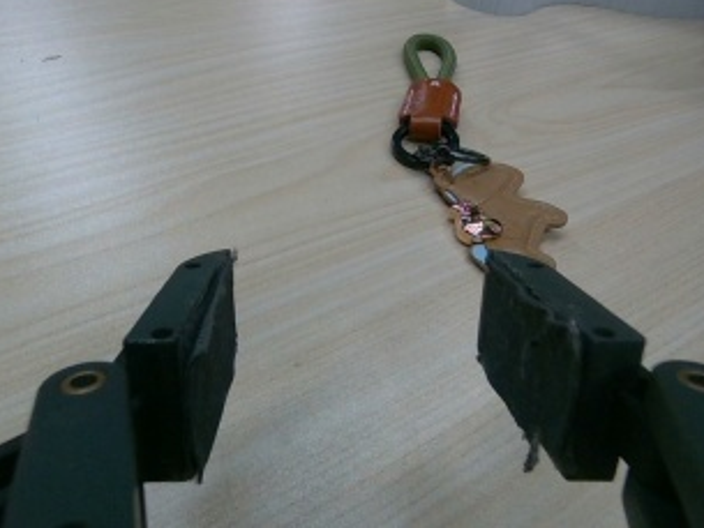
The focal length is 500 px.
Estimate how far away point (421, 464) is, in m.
0.118
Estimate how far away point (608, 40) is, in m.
0.313
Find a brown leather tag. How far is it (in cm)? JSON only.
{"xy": [518, 220], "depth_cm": 17.3}
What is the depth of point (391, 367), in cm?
13.6
